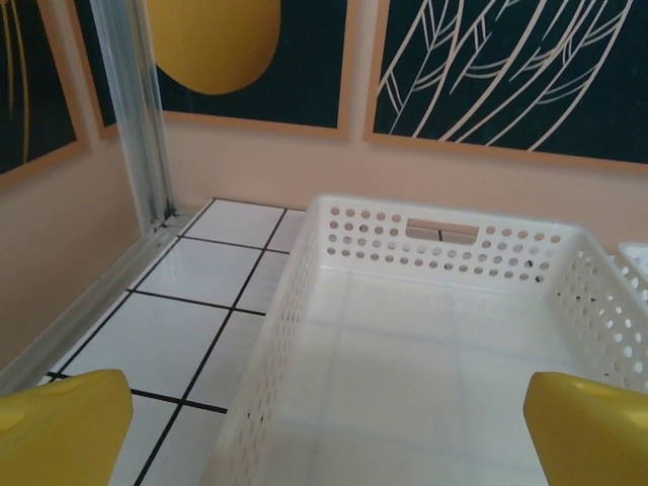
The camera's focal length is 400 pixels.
(1) Tell me the distance from the camera to the white basket at (403, 343). I need it in millimeters. Format: JSON
Solution: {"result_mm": 338}
(2) Please report the left/right offset of the white basket at (403, 343) from the gripper. I need it in millimeters. Format: JSON Positive means right.
Solution: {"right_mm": 66}
